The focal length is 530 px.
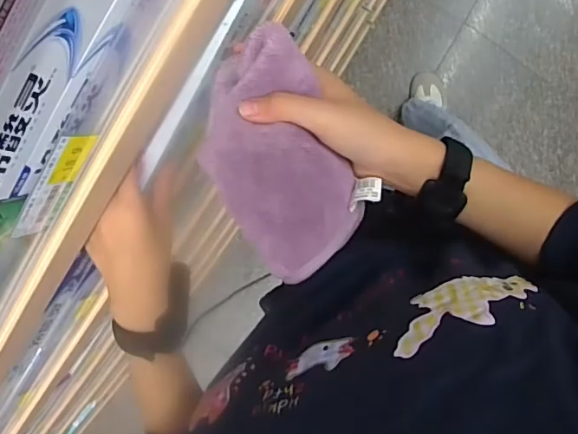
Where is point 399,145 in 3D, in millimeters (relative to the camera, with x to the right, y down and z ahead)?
(78, -47, 364)

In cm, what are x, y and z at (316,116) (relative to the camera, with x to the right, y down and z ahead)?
(1.9, -6.6, 35.1)

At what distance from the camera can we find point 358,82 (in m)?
1.43

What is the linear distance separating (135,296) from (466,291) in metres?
0.25

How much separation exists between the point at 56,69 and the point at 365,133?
207mm

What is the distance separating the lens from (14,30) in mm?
202

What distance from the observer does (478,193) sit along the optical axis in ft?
1.20

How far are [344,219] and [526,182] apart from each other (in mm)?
140

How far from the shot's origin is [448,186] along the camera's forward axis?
1.193ft

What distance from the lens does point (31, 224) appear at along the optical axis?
0.31 meters

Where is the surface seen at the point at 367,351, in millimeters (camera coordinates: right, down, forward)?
(45, 74, 286)

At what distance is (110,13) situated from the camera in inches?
9.77

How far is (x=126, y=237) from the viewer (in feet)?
1.31

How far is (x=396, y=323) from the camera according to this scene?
293 mm

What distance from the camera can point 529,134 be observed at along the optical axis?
1.40 meters
